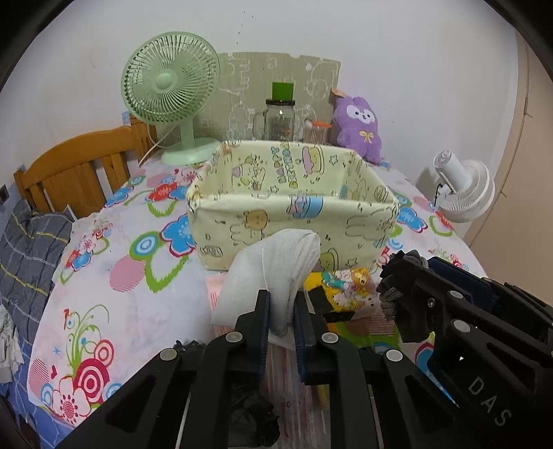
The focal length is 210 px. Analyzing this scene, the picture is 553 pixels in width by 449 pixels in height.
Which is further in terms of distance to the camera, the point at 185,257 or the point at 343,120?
the point at 343,120

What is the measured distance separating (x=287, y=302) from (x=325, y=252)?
0.110 metres

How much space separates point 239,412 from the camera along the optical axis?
0.095m

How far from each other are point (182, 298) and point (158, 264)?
64 millimetres

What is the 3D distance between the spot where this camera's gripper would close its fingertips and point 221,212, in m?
0.084

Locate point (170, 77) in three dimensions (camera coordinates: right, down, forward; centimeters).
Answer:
(-20.3, -30.9, 27.1)

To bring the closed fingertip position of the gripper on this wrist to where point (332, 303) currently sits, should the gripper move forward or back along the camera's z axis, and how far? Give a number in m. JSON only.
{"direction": "forward", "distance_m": 0.052}

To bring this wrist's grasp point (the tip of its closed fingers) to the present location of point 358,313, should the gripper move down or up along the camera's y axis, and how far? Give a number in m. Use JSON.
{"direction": "down", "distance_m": 0.033}

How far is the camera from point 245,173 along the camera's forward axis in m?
0.301

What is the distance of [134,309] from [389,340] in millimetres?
269

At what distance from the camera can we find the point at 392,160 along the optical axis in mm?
689

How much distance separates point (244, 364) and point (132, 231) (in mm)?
301

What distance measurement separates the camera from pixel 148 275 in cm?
21.9

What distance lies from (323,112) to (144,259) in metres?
0.620

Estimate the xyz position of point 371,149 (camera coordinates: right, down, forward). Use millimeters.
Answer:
(252, -251, 505)

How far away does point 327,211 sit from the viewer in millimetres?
176

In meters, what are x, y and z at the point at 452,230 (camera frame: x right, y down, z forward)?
(0.356, -0.023, 0.327)

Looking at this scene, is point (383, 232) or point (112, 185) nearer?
point (383, 232)

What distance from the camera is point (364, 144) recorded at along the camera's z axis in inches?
19.54

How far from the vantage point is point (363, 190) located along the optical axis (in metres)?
0.242

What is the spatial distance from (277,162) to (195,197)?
16.6 cm

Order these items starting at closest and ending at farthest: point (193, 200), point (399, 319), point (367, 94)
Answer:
point (399, 319), point (193, 200), point (367, 94)

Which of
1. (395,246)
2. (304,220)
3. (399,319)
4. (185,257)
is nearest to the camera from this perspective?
(399,319)

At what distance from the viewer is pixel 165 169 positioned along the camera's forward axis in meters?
0.434

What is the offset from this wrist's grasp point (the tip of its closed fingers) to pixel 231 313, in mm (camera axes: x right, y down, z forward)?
(-34, 17, 14)

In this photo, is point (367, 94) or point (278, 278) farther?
point (367, 94)

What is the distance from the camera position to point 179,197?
1.127 feet
